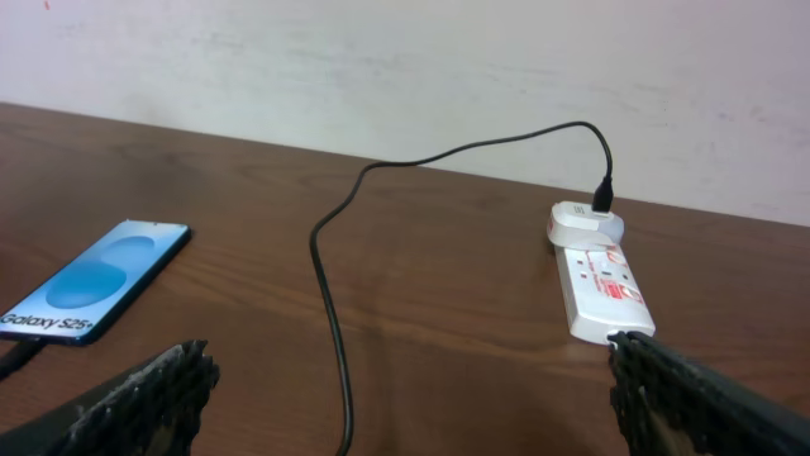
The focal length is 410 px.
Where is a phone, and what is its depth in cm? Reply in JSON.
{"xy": [66, 314], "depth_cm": 30.8}
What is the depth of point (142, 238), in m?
0.399
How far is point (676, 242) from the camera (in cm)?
48.5
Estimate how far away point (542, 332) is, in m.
0.342
